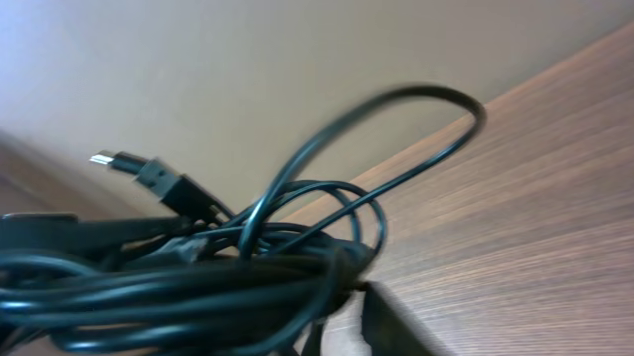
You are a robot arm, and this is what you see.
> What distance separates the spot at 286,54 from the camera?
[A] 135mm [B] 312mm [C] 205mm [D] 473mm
[D] 473mm
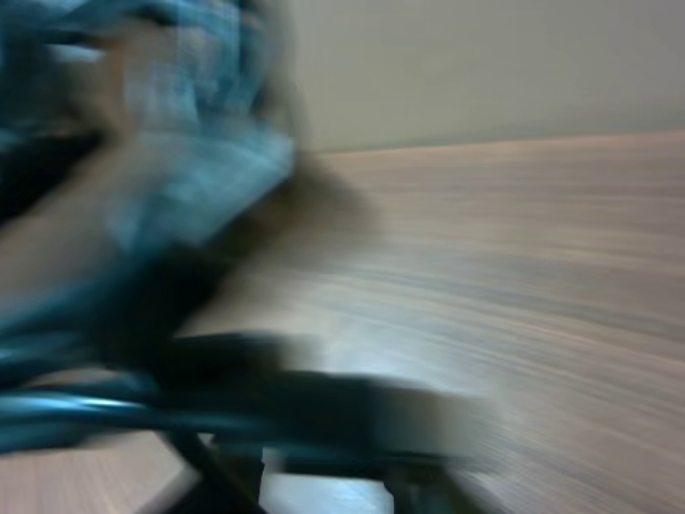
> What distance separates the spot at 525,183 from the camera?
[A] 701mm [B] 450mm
[B] 450mm
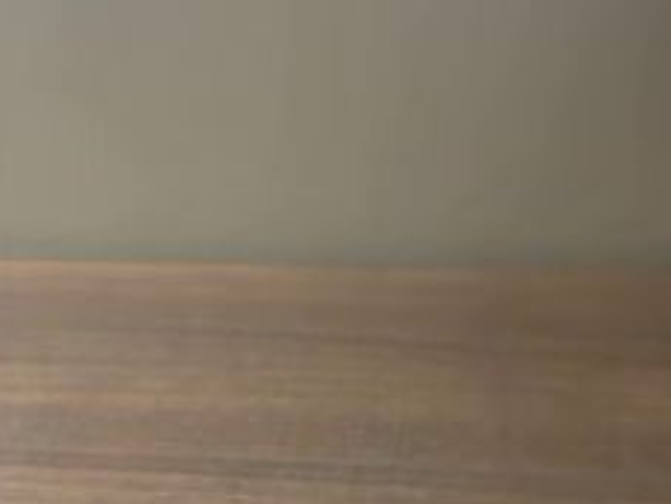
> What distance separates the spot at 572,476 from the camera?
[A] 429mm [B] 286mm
[A] 429mm
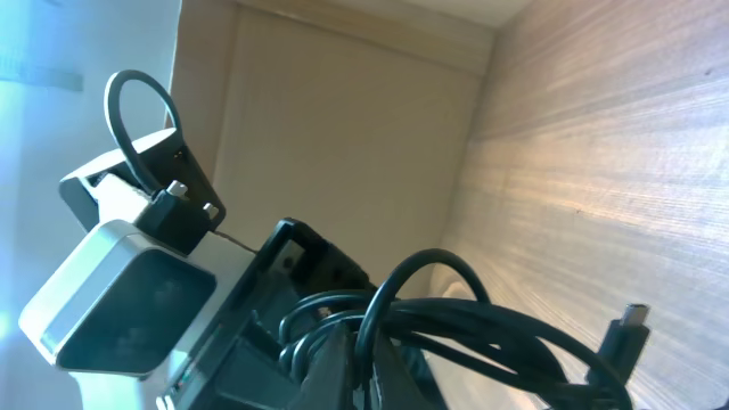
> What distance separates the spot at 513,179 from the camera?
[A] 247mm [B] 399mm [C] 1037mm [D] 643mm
[D] 643mm
